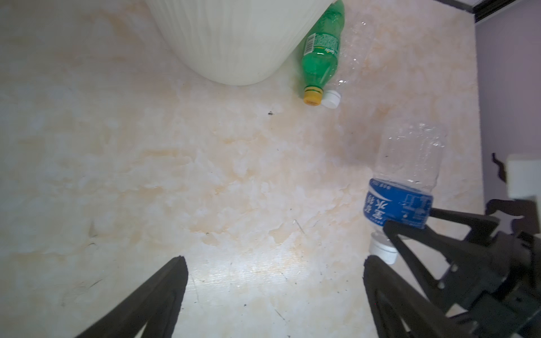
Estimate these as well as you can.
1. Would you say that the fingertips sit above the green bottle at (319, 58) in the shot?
No.
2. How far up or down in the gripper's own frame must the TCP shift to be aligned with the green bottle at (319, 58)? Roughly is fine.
0.09 meters up.
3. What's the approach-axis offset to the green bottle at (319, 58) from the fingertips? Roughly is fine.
0.27 meters.
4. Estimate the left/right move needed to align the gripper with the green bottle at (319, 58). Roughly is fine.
0.08 meters to the right.
